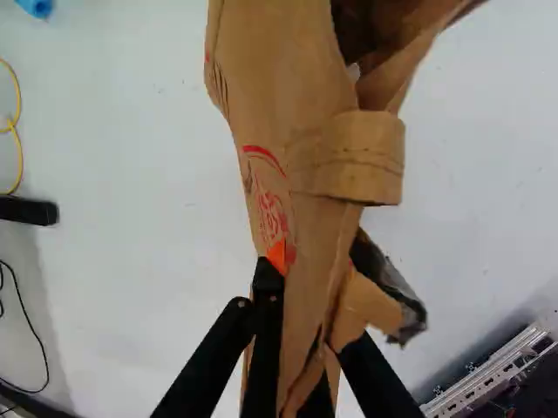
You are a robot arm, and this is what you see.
Give me the range from the camera to the point at [204, 300].
57.2 cm

Tell me how far into the scene the point at [107, 291] sits, measured from the camera.
61.2 cm

how far away is the point at [66, 385] from the camera in this shot
73.9 cm

